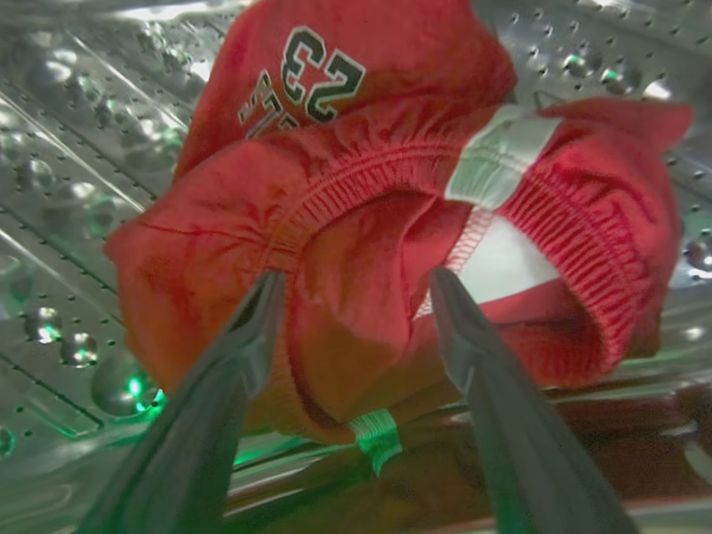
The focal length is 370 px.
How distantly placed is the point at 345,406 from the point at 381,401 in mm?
15

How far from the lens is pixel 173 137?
206 millimetres

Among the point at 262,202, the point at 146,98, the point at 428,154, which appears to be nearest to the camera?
the point at 428,154

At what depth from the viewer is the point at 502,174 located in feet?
0.390

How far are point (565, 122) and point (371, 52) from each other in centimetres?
9.6

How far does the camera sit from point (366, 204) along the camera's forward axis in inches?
6.01

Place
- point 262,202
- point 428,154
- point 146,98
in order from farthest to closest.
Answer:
point 146,98 > point 262,202 > point 428,154

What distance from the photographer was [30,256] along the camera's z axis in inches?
6.85

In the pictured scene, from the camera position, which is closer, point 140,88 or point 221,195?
point 221,195

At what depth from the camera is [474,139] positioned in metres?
0.126

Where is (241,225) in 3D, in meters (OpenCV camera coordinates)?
(-0.050, -0.018, 0.164)

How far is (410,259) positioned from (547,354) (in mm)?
58

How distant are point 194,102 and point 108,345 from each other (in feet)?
0.452

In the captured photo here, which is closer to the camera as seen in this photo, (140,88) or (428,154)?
(428,154)

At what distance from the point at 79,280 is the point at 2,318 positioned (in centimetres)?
3.4

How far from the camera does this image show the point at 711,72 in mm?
138

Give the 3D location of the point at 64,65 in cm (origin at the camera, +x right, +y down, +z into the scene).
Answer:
(-15.9, -11.0, 19.7)

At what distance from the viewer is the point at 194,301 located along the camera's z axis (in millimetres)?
167

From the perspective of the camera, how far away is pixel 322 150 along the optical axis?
0.509 feet

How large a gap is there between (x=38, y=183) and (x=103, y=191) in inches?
1.16

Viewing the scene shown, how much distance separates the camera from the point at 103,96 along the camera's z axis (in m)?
0.200

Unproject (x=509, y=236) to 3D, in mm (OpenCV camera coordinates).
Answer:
(52, -10, 125)

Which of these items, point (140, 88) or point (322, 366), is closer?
point (322, 366)
